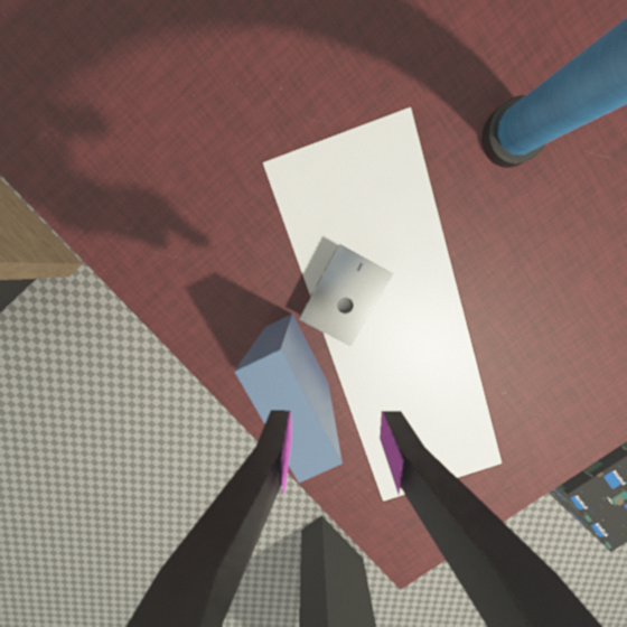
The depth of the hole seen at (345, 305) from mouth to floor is 1.5 in.
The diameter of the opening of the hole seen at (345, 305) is 1.0 in.
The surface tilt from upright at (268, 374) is 90 degrees.
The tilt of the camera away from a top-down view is 10 degrees.
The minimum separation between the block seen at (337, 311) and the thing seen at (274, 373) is 0.4 in.
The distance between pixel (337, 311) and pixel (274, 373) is 6.8 in.
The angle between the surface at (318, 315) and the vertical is 90 degrees.
